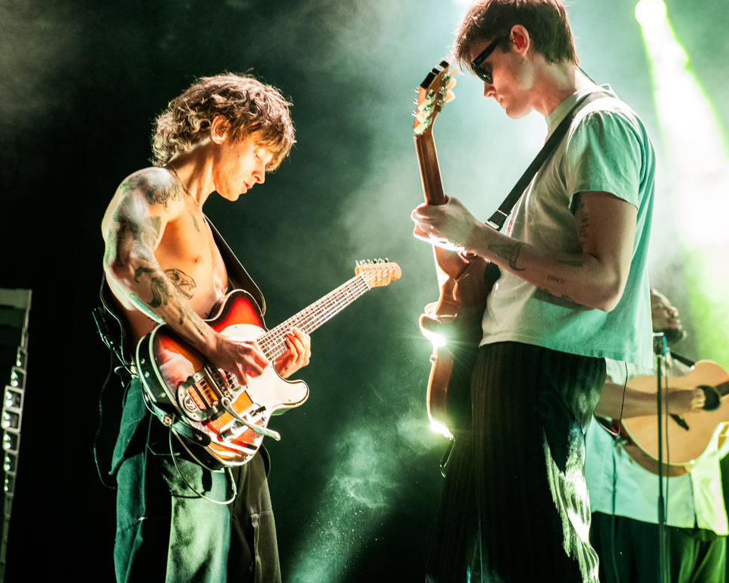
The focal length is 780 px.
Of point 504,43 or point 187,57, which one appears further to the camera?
point 187,57

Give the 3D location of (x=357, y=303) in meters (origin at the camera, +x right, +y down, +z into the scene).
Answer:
(-0.04, 0.08, 4.93)

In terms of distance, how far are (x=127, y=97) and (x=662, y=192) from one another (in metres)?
3.72

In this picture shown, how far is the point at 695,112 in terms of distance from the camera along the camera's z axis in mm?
5613

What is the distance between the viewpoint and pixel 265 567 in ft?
10.1

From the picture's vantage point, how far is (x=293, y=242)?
4.89m

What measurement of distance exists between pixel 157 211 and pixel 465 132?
2.86 m

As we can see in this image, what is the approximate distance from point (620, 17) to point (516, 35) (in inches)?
149

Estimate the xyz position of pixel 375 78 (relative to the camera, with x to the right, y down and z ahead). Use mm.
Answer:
(76, -1423, 5234)

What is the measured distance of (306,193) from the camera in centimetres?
497

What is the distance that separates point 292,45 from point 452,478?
368 centimetres

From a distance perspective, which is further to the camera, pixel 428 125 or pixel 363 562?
pixel 363 562

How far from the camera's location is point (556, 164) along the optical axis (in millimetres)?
2077

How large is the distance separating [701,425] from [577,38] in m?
2.83

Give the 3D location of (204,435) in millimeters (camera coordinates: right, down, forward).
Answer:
(-571, 514, 2796)

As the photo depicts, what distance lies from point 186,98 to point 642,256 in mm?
2436

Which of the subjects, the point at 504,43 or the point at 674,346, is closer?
the point at 504,43

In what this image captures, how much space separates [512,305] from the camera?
2022 millimetres

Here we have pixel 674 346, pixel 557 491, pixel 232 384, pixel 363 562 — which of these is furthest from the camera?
pixel 674 346

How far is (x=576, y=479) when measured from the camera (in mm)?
1903

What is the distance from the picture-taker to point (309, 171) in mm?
5001

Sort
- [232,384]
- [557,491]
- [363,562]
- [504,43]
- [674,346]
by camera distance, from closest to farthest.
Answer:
[557,491], [504,43], [232,384], [363,562], [674,346]

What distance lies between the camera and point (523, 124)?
5570mm
